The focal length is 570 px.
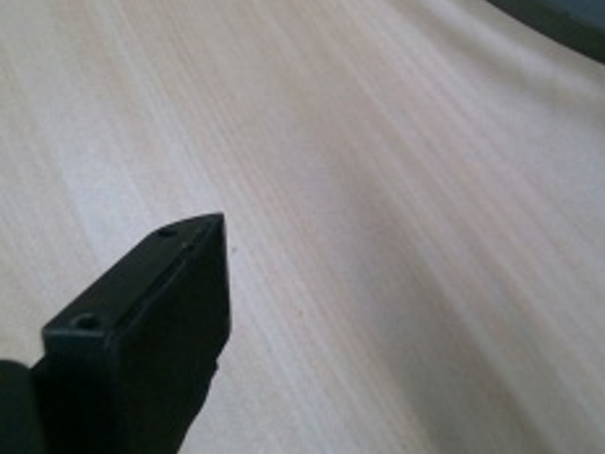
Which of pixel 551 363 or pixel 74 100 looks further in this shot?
pixel 74 100

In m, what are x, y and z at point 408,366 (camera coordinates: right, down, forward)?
(0.028, 0.037, 0.148)

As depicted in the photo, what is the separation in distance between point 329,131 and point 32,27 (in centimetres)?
10.9

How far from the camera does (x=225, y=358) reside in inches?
6.33

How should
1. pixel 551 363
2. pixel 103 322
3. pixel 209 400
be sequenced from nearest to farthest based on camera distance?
pixel 103 322
pixel 551 363
pixel 209 400

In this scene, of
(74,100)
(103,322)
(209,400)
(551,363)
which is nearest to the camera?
(103,322)

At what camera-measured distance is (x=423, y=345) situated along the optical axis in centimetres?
14.8

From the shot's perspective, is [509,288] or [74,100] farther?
[74,100]

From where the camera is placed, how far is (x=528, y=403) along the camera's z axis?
139 mm

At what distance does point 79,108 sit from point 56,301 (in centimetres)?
6.0

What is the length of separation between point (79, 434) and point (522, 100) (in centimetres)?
13.5

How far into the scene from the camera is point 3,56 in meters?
0.199

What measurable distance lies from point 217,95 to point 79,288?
69 mm

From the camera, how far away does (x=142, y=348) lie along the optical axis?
2.84 inches

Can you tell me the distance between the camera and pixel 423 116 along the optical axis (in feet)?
0.525

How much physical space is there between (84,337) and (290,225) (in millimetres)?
99

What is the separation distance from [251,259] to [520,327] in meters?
0.076

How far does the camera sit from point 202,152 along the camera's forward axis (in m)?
0.175

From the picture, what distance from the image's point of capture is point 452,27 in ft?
0.535

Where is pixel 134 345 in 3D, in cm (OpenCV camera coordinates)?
(-1.9, 1.4, 7.0)

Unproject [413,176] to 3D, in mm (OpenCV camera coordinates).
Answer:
(32, -14, 157)

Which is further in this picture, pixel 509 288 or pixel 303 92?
pixel 303 92

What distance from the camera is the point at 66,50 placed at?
0.193 m
